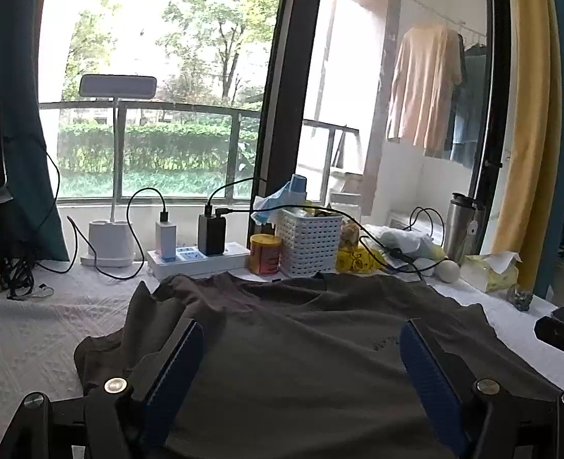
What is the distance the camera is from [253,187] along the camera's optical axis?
68.1 centimetres

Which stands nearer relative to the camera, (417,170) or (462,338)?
(462,338)

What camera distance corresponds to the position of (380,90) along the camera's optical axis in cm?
207.1

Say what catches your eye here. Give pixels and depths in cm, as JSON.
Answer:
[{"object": "dark grey T-shirt", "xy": [306, 363], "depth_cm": 32.6}, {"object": "power strip", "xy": [199, 258], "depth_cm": 52.5}]

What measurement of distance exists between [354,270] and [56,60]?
171.7cm

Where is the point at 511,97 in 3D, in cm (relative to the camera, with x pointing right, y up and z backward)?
(86.7, 51.8, -89.8)

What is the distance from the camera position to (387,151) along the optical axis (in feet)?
7.54

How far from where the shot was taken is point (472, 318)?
1.345 ft

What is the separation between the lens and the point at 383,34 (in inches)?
76.53

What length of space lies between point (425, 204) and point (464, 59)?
133.7 centimetres

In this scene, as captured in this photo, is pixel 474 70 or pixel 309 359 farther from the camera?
pixel 474 70

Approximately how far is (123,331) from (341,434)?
0.27 m

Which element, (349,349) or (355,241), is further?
(355,241)

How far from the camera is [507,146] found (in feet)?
3.10

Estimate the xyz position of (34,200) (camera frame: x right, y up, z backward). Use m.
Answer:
(-0.424, 0.051, -0.415)

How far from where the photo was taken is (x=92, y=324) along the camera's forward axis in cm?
33.3

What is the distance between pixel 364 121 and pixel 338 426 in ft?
7.51

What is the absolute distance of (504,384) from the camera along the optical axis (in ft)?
0.90
